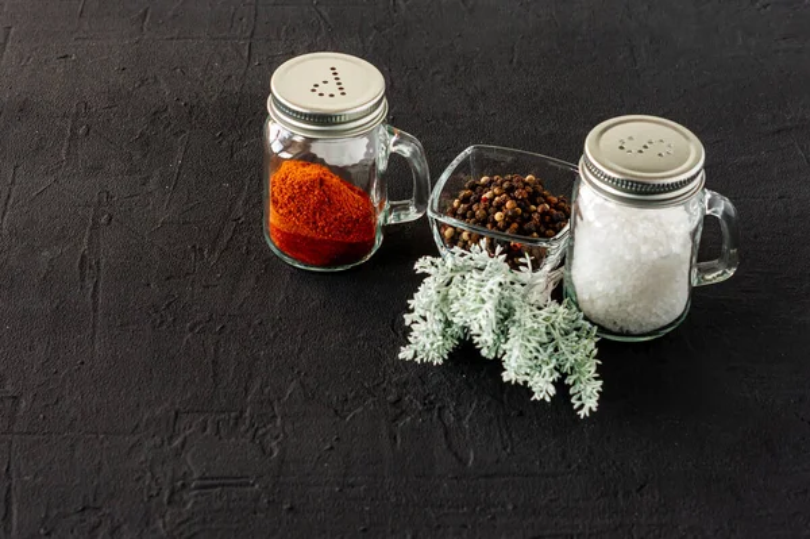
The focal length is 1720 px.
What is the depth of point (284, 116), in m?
0.689
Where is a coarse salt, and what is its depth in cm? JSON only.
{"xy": [631, 264], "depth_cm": 66.2}
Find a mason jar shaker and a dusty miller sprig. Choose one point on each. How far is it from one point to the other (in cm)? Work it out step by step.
Mason jar shaker: pixel (641, 228), depth ≈ 65.9 cm
Dusty miller sprig: pixel (502, 324), depth ≈ 67.0 cm
Offset across the image ≈ 6.5 cm
Depth offset = 67.0 − 65.9 = 1.1 cm
Total distance = √(offset across the image² + depth offset²) = √(6.5² + 1.1²) = 6.6 cm
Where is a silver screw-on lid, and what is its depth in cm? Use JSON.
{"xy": [643, 161], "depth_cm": 64.9}
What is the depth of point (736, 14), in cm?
91.8
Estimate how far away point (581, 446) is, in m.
0.656
